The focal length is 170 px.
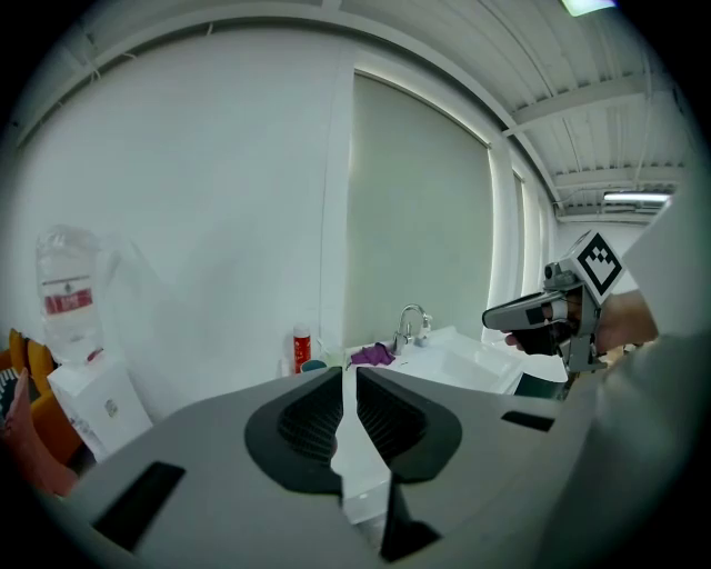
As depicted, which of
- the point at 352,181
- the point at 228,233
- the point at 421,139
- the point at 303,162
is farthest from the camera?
the point at 421,139

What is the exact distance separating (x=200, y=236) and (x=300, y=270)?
1.275ft

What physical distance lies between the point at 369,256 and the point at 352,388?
2.020 ft

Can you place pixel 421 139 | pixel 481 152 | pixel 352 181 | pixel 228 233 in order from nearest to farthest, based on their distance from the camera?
1. pixel 228 233
2. pixel 352 181
3. pixel 421 139
4. pixel 481 152

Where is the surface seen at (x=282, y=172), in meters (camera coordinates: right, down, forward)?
(-0.263, -0.414, 0.525)

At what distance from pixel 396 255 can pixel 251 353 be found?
0.848 meters

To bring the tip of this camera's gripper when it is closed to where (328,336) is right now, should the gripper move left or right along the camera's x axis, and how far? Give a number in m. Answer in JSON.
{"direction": "left", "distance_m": 0.114}

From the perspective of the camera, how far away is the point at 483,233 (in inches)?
49.83

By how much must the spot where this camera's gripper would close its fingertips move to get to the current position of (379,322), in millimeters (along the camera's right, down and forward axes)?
(135, 164, 820)

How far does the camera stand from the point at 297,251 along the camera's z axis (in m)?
0.584

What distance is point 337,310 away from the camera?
2.177ft

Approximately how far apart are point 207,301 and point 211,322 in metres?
0.080

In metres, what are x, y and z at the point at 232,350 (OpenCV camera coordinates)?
(-0.464, 0.253, 0.535)

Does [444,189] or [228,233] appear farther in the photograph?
[444,189]

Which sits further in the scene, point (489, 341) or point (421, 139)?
point (489, 341)

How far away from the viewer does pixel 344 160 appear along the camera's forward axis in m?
0.598

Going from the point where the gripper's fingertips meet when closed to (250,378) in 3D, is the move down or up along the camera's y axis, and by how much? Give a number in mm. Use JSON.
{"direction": "down", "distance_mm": 330}

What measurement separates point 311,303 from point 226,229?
0.413 meters

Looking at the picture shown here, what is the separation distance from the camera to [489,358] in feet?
2.183

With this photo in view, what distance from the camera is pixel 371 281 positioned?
88.2 cm

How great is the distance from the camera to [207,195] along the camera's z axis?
17.29 inches

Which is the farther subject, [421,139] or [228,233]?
[421,139]

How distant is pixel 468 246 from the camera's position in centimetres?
117.9

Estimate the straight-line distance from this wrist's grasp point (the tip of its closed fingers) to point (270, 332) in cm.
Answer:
58.7

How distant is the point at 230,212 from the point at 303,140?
39.8 centimetres

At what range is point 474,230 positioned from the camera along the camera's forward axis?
3.950 ft

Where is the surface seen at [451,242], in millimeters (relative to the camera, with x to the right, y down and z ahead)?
(705, -303, 1095)
